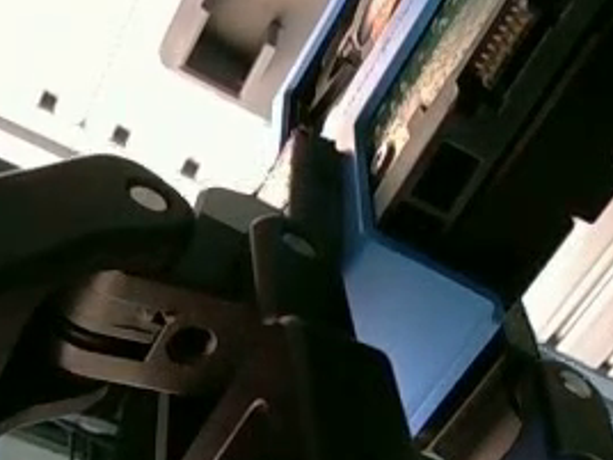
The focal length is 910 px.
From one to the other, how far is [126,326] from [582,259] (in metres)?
0.44

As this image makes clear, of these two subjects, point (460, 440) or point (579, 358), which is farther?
point (579, 358)

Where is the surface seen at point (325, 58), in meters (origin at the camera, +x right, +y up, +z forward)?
(0.005, 0.043, 0.231)

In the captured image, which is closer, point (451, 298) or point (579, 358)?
point (451, 298)

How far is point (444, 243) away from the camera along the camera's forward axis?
129 mm

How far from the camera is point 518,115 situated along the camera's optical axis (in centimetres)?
12.0

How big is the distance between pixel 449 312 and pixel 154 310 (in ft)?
0.15

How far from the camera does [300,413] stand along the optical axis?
84 mm

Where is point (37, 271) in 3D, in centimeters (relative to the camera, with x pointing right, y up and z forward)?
(-2.7, -0.4, 9.2)

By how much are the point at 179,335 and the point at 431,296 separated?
0.126 feet

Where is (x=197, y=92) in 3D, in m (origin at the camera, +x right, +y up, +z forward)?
(-0.055, 0.069, 0.467)

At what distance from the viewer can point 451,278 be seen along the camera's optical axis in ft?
0.42

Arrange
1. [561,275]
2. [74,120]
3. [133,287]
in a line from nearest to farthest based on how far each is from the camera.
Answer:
[133,287]
[74,120]
[561,275]

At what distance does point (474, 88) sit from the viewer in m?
0.12

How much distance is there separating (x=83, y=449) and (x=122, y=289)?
134.8cm

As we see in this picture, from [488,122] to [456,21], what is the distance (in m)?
0.02

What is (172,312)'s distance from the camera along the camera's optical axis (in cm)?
10.6

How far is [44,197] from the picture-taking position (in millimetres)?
101

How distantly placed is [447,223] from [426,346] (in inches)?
0.74

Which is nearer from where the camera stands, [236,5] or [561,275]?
[236,5]

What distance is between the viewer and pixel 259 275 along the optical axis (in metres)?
0.11

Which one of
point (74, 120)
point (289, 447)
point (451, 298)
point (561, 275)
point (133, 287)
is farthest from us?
point (561, 275)

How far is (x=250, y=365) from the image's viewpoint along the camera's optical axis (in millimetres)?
99
